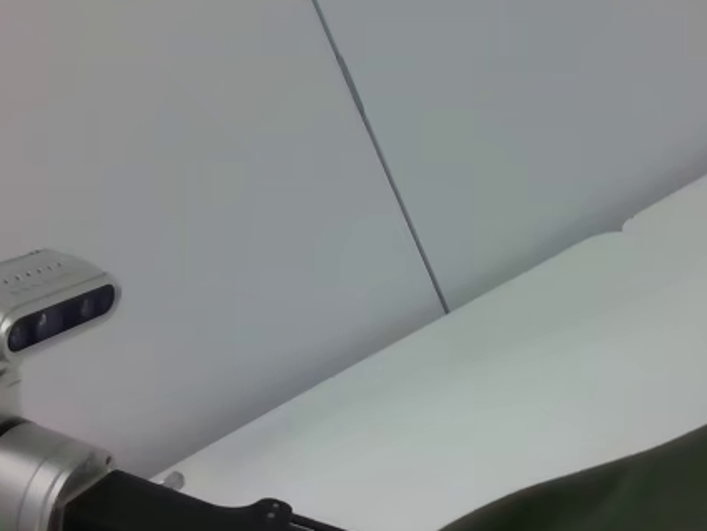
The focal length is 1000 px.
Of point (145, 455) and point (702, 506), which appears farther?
point (145, 455)

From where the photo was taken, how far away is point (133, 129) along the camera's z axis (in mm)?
784

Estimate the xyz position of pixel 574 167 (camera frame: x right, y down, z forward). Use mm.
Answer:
(196, -87, 887)

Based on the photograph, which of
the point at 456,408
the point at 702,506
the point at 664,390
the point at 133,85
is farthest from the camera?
the point at 133,85

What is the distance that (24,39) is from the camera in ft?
2.466

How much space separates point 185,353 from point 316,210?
0.521ft

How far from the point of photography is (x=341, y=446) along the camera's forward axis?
2.308 ft

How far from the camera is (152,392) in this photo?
0.825 meters

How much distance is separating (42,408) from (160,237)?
0.534 ft

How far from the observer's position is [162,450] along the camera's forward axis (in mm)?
832

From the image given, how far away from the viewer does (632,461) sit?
501 mm

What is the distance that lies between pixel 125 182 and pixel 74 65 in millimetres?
95

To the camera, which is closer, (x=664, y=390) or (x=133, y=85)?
(x=664, y=390)

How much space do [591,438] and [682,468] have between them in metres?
0.087

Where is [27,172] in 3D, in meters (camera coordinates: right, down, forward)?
(-0.246, -0.071, 0.770)

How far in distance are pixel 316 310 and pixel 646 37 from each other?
375mm

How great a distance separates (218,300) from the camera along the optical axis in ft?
2.712

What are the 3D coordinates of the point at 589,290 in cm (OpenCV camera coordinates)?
(18.0, 1.9, 76.3)

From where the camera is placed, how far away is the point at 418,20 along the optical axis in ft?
2.708

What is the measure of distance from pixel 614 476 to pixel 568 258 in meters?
0.374

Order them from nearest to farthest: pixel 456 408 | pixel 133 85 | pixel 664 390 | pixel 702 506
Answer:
pixel 702 506, pixel 664 390, pixel 456 408, pixel 133 85

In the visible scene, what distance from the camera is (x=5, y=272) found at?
48.3cm
